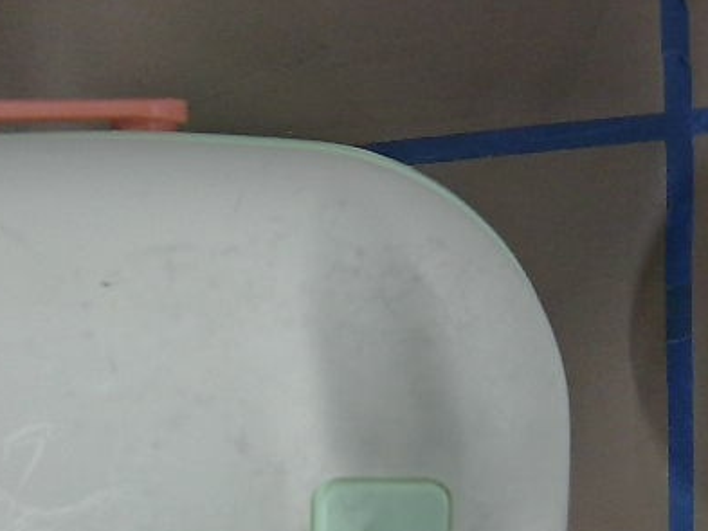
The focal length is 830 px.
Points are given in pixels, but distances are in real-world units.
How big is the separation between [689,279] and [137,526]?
24.8cm

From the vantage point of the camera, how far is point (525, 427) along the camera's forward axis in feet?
0.51

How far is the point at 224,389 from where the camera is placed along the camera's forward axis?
15.0 cm

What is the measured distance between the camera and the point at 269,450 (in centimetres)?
15.1

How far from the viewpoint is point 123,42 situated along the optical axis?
32.1 cm

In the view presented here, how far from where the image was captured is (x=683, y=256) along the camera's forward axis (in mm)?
326

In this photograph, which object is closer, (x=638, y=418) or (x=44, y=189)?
(x=44, y=189)

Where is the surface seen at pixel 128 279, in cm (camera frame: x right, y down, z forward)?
(-4.1, 0.3, 14.9)

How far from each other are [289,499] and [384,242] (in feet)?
0.17

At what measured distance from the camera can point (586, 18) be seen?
313 millimetres

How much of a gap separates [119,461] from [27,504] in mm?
20

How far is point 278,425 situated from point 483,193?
0.638ft

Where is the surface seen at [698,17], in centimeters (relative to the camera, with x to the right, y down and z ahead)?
(12.5, -9.1, 31.2)

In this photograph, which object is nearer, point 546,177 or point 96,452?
point 96,452

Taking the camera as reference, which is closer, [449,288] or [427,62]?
[449,288]

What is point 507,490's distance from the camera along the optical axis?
6.14 inches

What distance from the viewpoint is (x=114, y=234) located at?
15.0 cm

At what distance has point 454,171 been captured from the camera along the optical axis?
0.32 metres

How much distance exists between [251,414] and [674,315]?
231mm

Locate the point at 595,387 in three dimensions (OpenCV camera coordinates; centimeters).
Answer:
(9.7, 5.0, 33.6)

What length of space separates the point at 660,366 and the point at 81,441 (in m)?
0.25
